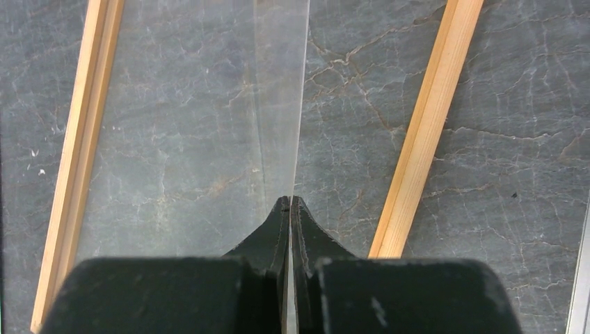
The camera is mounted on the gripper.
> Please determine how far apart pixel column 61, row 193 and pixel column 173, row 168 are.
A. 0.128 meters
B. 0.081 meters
A
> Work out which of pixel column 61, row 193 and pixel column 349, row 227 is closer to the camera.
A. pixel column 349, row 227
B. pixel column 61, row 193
A
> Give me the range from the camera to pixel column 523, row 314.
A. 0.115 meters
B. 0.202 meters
B
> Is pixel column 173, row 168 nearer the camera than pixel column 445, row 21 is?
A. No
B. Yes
A
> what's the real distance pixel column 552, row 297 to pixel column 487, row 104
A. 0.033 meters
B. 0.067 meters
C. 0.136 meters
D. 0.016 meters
C
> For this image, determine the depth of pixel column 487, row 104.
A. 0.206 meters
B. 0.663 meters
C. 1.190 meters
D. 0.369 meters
A
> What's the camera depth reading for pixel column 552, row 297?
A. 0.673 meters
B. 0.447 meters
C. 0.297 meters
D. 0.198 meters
D
